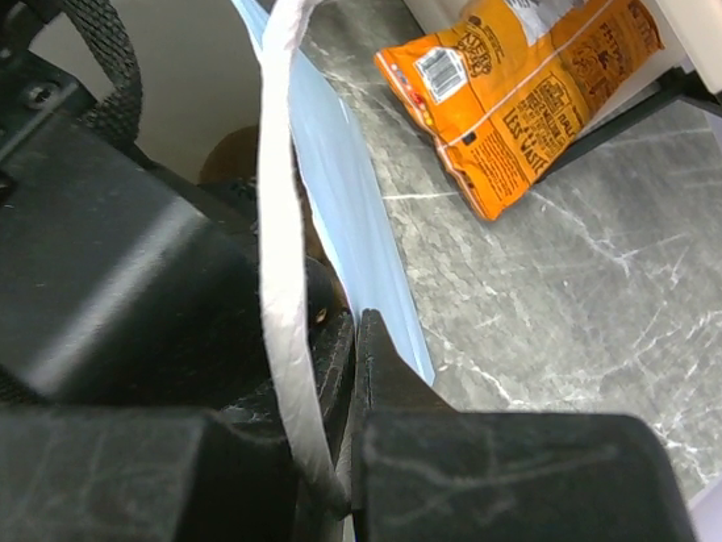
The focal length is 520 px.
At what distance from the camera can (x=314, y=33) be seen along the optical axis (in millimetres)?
450

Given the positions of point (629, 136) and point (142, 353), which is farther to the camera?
point (629, 136)

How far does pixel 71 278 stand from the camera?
8.1 cm

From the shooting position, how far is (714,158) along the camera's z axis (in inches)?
22.61

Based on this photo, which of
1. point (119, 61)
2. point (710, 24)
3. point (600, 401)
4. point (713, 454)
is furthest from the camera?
point (713, 454)

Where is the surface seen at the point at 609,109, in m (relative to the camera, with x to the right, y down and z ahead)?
(0.240, -0.156, 0.487)

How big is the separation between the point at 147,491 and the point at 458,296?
1.476ft

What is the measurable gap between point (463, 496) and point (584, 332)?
52.3 centimetres

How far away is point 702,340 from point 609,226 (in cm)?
16.8

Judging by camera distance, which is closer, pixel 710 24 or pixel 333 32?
pixel 710 24

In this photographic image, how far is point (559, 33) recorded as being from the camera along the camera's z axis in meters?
0.445

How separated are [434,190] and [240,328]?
39.9cm

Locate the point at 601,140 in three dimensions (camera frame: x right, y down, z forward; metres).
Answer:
(0.216, -0.117, 0.453)

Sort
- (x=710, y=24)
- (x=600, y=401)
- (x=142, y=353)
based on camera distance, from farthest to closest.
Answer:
1. (x=600, y=401)
2. (x=710, y=24)
3. (x=142, y=353)

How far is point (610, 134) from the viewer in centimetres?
44.8

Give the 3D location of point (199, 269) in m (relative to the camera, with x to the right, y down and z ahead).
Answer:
(-0.025, 0.000, 0.082)

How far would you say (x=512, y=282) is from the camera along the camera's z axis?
48.7 centimetres

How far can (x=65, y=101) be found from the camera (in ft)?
0.324

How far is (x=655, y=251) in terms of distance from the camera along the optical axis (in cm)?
53.9

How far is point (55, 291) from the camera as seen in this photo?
0.267 ft

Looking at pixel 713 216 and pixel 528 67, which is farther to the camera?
pixel 713 216

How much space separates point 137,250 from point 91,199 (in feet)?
0.052
